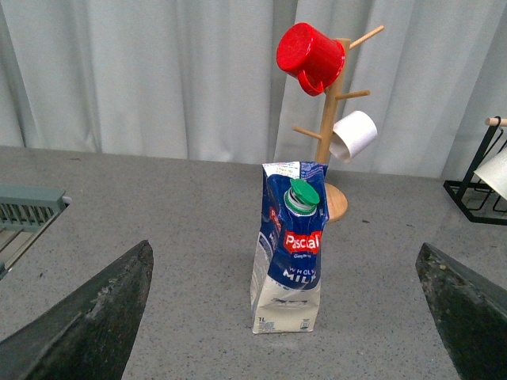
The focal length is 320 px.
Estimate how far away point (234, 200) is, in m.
0.60
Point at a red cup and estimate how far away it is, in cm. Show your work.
Location: (309, 55)
Edge pixels: (286, 33), (335, 79)
Size in pixels = √((335 - 286)² + (79 - 33)²) = 67 px
Physical size ≈ 9.1 cm
Distance from the camera = focal length × physical size / size in pixels = 320 × 9.1 / 67 = 43.5 cm
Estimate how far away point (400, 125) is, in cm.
66.5
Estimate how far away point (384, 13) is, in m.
0.54
